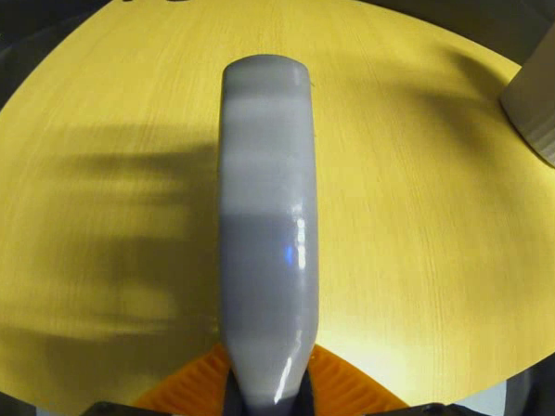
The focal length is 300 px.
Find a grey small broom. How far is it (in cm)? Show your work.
Position in the image: (267, 214)
Endpoints: (221, 297), (317, 296)
Size in pixels = sqrt((317 - 221)^2 + (297 - 296)^2) = 96 px
Real size ≈ 3.0 cm
Distance = focal length * real size / size in pixels = 300 * 3.0 / 96 = 9.4 cm
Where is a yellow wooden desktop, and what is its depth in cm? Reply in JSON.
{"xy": [420, 241], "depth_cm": 18.2}
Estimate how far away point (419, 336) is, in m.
0.151
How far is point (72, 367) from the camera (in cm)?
11.7
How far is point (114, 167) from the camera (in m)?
0.177
